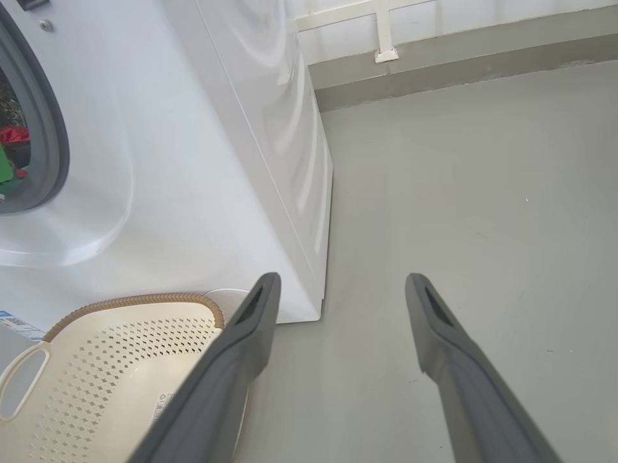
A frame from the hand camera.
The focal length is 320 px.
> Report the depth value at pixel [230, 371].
It's roughly 0.068m from the lens.
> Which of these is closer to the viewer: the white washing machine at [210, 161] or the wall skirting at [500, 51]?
Should be the white washing machine.
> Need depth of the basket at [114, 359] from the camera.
0.512m or so.
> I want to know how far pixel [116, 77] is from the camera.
Roughly 0.229m.
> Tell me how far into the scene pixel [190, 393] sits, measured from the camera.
The camera is 0.062m from pixel [190, 393].
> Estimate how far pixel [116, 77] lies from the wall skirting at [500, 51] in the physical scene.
0.914m or so.
